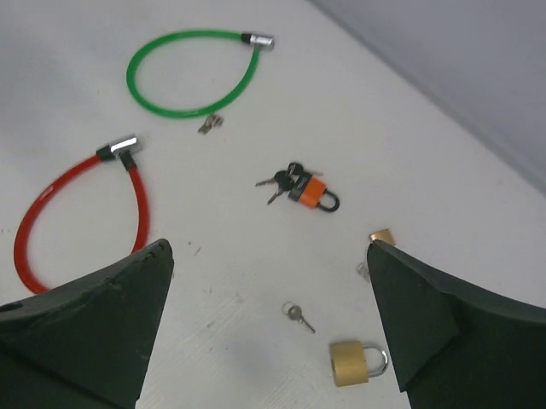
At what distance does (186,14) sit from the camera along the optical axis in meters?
0.61

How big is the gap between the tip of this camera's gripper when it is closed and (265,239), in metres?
0.32

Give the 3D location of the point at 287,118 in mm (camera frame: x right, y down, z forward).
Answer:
(22, -145, 545)

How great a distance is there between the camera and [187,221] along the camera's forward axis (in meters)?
0.47

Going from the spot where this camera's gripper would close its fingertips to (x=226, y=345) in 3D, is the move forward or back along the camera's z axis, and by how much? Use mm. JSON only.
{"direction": "forward", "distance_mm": 266}

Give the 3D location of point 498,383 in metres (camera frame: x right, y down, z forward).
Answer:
(0.046, 0.036, 0.067)

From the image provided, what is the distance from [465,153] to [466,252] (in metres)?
0.17

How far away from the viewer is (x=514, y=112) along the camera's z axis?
1.665ft

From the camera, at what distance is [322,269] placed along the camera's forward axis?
458 millimetres

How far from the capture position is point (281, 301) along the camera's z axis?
0.44 meters

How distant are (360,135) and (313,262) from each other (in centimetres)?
22.7

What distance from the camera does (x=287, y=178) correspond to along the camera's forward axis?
1.622 feet

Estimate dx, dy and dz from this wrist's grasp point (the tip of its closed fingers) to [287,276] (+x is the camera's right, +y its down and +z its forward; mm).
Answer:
(20, 77, 302)

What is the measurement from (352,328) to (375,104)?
1.209 feet

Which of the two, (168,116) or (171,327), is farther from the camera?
(168,116)

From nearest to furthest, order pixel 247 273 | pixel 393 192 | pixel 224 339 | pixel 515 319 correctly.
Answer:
pixel 515 319 → pixel 224 339 → pixel 247 273 → pixel 393 192

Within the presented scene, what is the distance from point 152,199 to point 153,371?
0.23 m

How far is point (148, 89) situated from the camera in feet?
1.80

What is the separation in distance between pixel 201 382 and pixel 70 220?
283mm

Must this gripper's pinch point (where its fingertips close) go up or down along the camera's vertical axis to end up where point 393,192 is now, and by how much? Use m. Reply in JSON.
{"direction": "up", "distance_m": 0.039}

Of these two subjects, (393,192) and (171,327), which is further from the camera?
(393,192)

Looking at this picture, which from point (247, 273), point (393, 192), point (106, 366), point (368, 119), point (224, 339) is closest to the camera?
point (106, 366)

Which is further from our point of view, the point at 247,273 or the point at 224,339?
the point at 247,273

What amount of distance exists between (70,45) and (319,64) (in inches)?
17.19

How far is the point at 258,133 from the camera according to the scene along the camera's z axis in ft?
1.74

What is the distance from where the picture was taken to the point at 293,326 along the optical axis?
1.407 ft

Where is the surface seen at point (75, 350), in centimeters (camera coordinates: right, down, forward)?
(-4.6, 3.3, 7.6)
